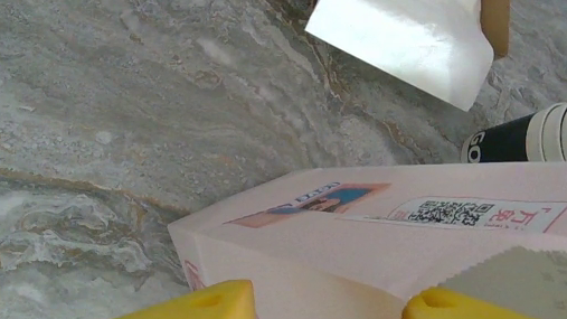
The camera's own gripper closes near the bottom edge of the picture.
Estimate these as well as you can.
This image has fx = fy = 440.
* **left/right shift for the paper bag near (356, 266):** 0.9 centimeters to the right
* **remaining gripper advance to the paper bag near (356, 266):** 1.7 centimeters
